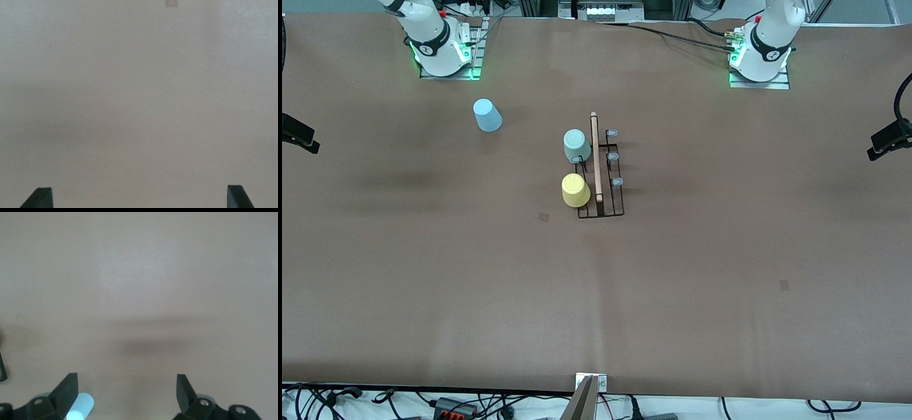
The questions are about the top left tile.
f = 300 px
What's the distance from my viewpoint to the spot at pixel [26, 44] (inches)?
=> Approximately 22.9in.
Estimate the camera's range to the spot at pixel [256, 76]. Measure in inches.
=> 22.3in or so.
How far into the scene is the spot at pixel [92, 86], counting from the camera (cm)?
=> Its depth is about 59.2cm.
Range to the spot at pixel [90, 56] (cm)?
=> Looks like 58.0cm.
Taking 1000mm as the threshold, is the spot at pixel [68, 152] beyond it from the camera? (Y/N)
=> N.
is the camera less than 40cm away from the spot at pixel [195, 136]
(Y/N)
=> N.
